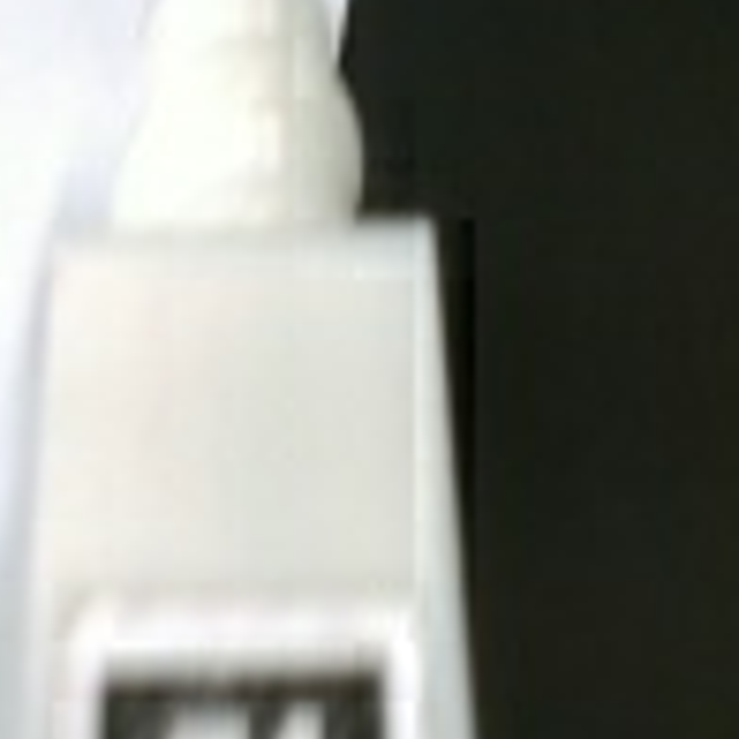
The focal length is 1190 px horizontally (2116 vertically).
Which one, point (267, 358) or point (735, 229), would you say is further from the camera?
point (735, 229)

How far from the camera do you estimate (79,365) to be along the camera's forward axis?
9.0 cm

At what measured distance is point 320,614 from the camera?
0.275 feet

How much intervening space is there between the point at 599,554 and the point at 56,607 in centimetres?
6.0

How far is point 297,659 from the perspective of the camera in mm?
82

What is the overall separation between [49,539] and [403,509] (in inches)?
1.02

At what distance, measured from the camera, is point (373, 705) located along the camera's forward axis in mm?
82

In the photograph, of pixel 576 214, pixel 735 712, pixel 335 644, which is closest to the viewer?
pixel 335 644

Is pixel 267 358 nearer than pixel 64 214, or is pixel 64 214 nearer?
pixel 267 358

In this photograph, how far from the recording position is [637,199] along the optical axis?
140mm

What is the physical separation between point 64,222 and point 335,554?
0.058 metres

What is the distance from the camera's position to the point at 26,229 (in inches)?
5.16

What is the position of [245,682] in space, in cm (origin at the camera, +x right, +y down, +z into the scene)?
(-0.9, 1.2, 8.1)

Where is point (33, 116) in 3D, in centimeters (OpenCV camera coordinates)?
(-3.9, -1.6, 13.7)

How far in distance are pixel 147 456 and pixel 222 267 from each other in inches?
0.43

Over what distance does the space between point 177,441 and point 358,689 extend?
0.058 feet

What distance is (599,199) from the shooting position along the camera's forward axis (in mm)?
140

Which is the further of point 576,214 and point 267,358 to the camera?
point 576,214

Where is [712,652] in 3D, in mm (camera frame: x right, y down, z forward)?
(34, 16, 119)

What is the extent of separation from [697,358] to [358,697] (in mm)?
64

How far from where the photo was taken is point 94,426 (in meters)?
0.088

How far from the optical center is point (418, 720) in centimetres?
8.1

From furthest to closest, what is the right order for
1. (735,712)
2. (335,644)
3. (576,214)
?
1. (576,214)
2. (735,712)
3. (335,644)
